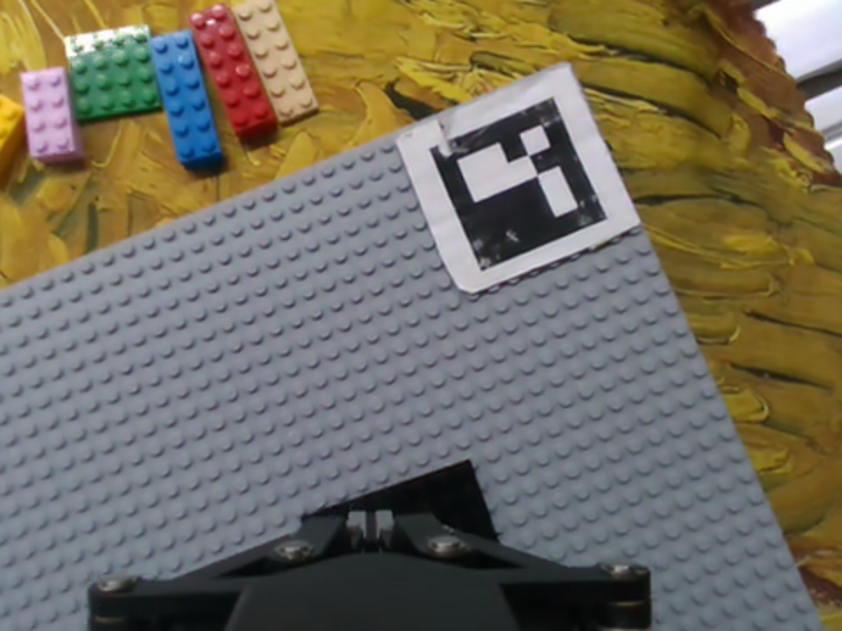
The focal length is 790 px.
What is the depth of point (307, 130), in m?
0.296
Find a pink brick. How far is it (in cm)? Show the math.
Location: (48, 114)
Opposite edges: (43, 70), (58, 164)
Apparent size = √((58 - 43)² + (164 - 70)²) = 95 px
Real size ≈ 3.4 cm
Distance = focal length × real size / apparent size = 790 × 3.4 / 95 = 28.3 cm
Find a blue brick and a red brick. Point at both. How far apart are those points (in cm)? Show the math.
Blue brick: pixel (185, 100), depth ≈ 28.8 cm
Red brick: pixel (234, 70), depth ≈ 29.0 cm
Gap in the image plane ≈ 2.1 cm
Depth gap = 29.0 - 28.8 = 0.2 cm
Distance = √(gap in the image plane² + depth gap²) = √(2.1² + 0.2²) = 2.1 cm
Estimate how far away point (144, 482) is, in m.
0.282
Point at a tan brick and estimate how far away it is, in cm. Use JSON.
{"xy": [272, 56], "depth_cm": 29.5}
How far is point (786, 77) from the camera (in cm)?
29.4
